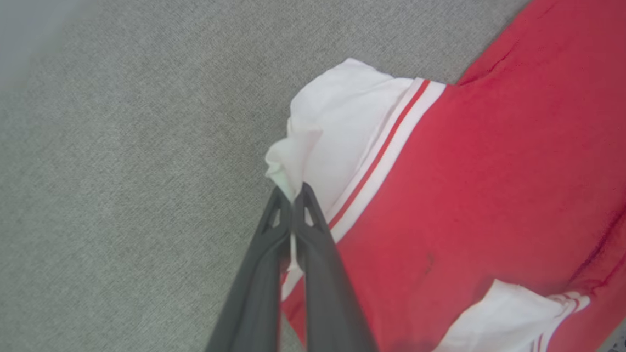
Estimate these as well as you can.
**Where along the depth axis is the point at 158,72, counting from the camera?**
around 17 cm

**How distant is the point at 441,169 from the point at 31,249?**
around 28 cm

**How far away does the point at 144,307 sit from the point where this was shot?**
around 17 cm

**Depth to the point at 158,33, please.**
around 17 cm

